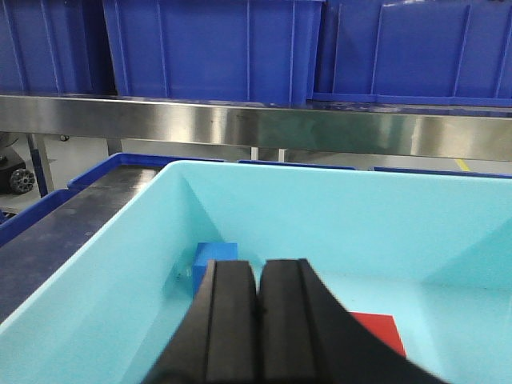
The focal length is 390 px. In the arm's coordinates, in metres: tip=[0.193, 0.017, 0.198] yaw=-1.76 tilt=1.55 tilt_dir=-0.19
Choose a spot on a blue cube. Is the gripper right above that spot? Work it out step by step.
Blue cube: at (214, 251)
Where the gripper would land: (256, 277)
Offset right in the image ≈ -0.033 m
Offset up in the image ≈ 0.182 m
Image right, in the arm's axes = (cos(yaw), sin(yaw)) = (cos(-1.76), sin(-1.76)) = (-0.188, -0.982)
Image up, in the arm's axes = (-sin(yaw), cos(yaw)) = (0.982, -0.188)
Move = offset right * image right + offset up * image up = -0.033 * (-0.188, -0.982) + 0.182 * (0.982, -0.188) = (0.185, -0.002) m
Goal = tip + move = (0.193, 0.017) + (0.185, -0.002) = (0.378, 0.015) m
Distance to move = sqrt(0.185^2 + (-0.002)^2) = 0.185 m
Lined up (within 0.02 m)? 0.185 >= 0.02, so no
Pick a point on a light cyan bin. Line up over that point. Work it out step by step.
Light cyan bin: at (103, 272)
Where the gripper would land: (256, 277)
Offset right in the image ≈ -0.091 m
Offset up in the image ≈ 0.101 m
Image right, in the arm's axes = (cos(yaw), sin(yaw)) = (cos(-1.76), sin(-1.76)) = (-0.188, -0.982)
Image up, in the arm's axes = (-sin(yaw), cos(yaw)) = (0.982, -0.188)
Move = offset right * image right + offset up * image up = -0.091 * (-0.188, -0.982) + 0.101 * (0.982, -0.188) = (0.116, 0.070) m
Goal = tip + move = (0.193, 0.017) + (0.116, 0.070) = (0.309, 0.087) m
Distance to move = sqrt(0.116^2 + 0.070^2) = 0.135 m
Lined up already (within 0.02 m)? 0.135 >= 0.02, so no
